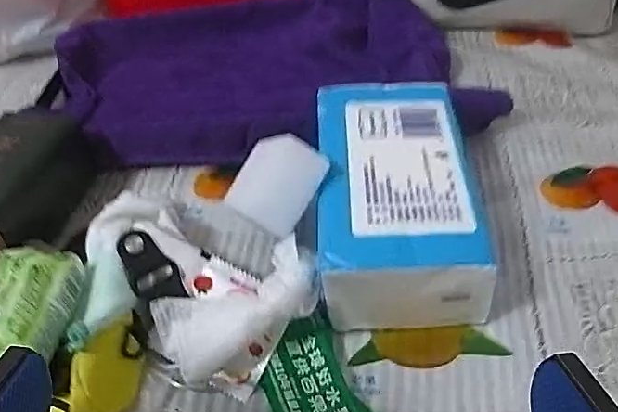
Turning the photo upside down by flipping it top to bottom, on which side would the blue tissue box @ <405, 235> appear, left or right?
Right.
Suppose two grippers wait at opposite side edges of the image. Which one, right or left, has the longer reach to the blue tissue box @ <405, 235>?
Left.
